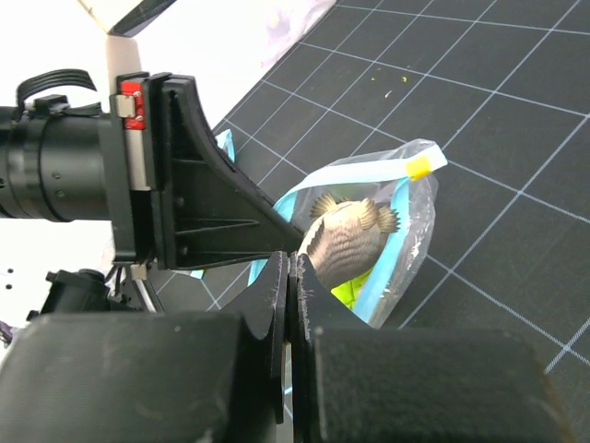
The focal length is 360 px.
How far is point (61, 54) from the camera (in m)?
0.56
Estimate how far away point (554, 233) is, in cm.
32.8
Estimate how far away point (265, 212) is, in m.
0.21
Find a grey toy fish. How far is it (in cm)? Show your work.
Location: (343, 244)
Opposite edges: (309, 215), (376, 260)
Apparent size = √((376 - 309)² + (260 - 215)²) = 81 px
Physical size ≈ 4.8 cm
Distance from the camera = focal length × physical size / apparent size = 360 × 4.8 / 81 = 21.3 cm
